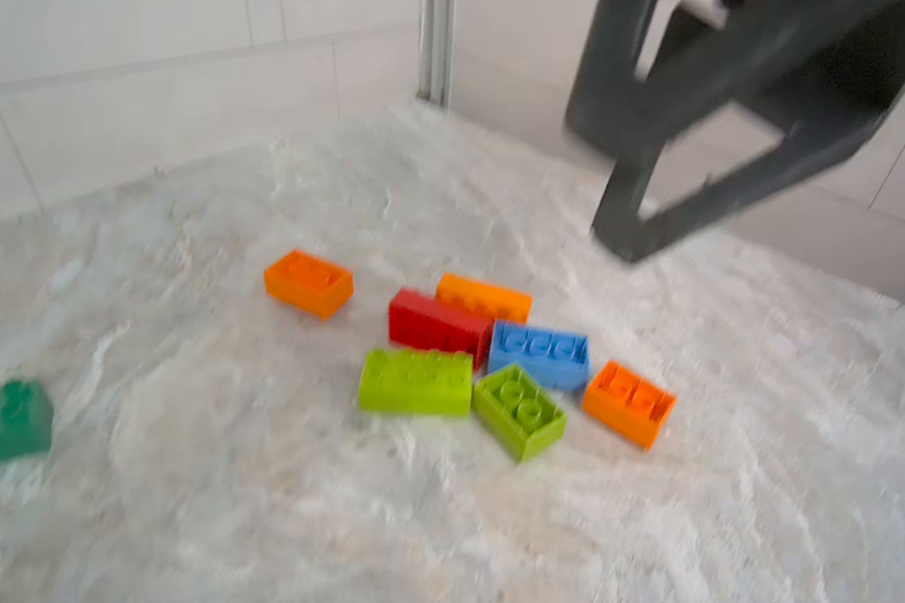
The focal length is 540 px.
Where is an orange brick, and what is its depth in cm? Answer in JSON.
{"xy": [304, 280], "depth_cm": 34.7}
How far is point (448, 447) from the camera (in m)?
0.289
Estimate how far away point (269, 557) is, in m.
0.236
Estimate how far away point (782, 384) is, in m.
0.369
